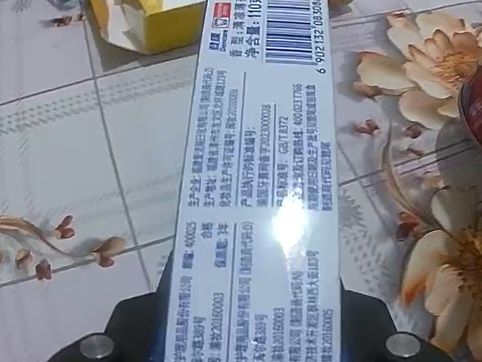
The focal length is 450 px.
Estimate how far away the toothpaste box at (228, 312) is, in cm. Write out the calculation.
Physical size ≈ 3.2 cm
Opposite edges: (168, 310), (340, 316)
Size in pixels = √((340 − 168)² + (316 − 310)²) = 172 px
Distance from the camera = focal length × physical size / size in pixels = 450 × 3.2 / 172 = 8.4 cm
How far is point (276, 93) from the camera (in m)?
0.104
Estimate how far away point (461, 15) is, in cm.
27.6
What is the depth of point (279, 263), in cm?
8.5
